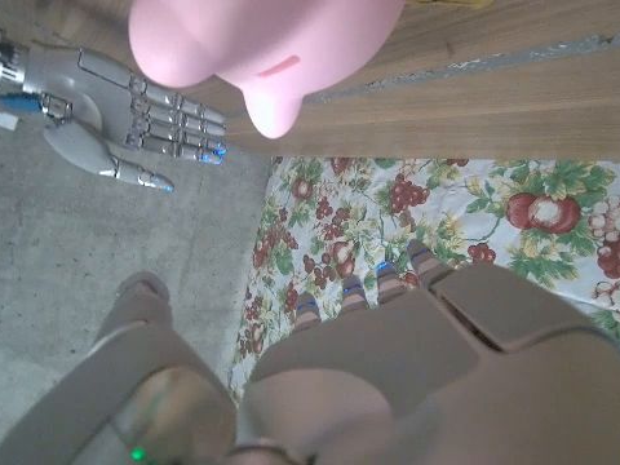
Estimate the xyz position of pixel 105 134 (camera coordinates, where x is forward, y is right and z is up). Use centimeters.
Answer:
(36.7, -23.8, 10.5)

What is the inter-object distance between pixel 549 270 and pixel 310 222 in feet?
1.80

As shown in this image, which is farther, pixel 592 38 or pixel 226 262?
pixel 226 262

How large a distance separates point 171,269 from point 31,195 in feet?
1.05

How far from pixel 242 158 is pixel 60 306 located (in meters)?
0.56

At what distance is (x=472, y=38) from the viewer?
9.54 inches

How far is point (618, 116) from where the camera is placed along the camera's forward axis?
0.28 metres

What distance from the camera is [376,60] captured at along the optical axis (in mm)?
314

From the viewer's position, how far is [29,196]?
670 millimetres

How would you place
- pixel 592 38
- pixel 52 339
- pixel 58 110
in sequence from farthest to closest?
pixel 52 339 > pixel 58 110 > pixel 592 38

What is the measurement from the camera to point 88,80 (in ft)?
1.15

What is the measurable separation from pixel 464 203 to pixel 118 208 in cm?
79.8

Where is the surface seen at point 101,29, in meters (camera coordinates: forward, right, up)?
(0.432, -0.283, 0.256)

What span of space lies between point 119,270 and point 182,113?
55.3 centimetres

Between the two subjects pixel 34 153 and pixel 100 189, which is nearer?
pixel 34 153

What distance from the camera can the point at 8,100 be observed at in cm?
33.4

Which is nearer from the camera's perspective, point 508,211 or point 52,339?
point 508,211

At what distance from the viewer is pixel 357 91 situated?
392 mm

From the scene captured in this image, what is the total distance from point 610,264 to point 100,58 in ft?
2.22

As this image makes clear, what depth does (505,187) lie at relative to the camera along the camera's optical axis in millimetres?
462

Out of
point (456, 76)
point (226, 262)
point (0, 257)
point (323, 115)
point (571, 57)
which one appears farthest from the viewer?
point (226, 262)

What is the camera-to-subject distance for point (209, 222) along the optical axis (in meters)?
0.91

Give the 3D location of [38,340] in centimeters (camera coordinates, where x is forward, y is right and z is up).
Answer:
(71.1, -60.7, -22.4)
